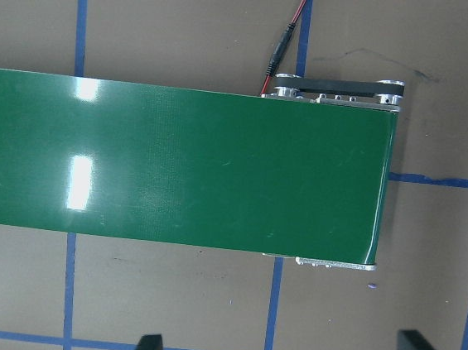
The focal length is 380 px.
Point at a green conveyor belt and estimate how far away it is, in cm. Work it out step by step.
Pixel: (181, 166)
Endpoints: (182, 243), (192, 90)
Span in the image = √((192 − 182)² + (243 − 90)²) = 153 px
Actual span ≈ 14.7 cm
Depth = focal length × actual span ÷ span in the image = 380 × 14.7 ÷ 153 = 36.5 cm
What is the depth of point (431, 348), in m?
0.129
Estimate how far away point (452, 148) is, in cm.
43.3
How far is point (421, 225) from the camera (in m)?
0.446
